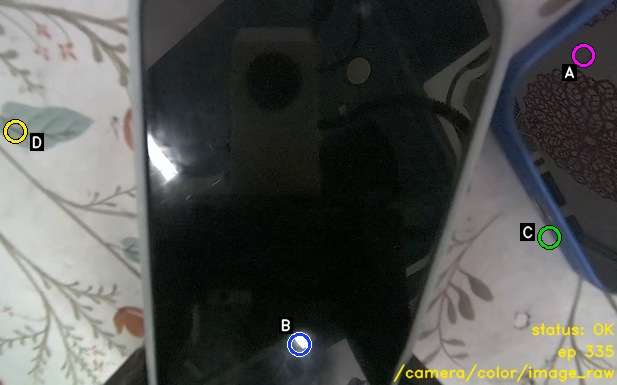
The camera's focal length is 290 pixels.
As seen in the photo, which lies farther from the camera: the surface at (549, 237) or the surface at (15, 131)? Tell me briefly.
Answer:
the surface at (549, 237)
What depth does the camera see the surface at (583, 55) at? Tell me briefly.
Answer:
Close to 6.9 cm.
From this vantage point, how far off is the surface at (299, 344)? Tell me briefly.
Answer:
It's about 8.4 cm away.
